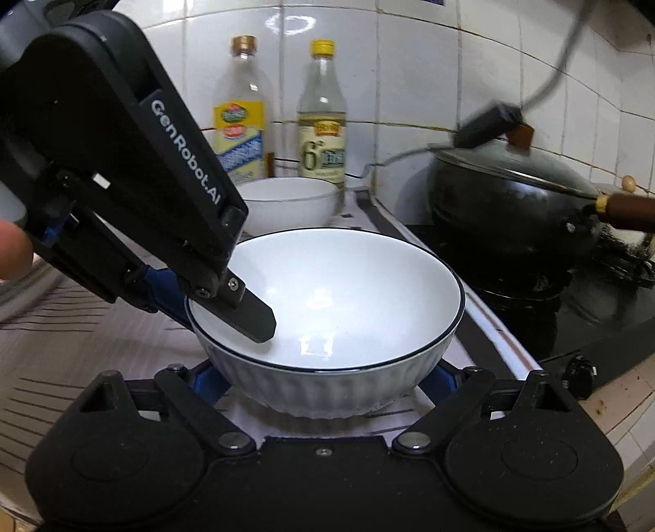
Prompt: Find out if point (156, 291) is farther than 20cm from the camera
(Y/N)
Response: N

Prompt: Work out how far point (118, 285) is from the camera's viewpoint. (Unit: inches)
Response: 4.5in

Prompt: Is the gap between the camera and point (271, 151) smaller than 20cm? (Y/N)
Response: N

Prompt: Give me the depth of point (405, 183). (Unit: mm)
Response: 502mm

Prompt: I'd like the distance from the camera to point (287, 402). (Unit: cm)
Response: 9.2cm

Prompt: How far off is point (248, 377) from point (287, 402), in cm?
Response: 1.5cm

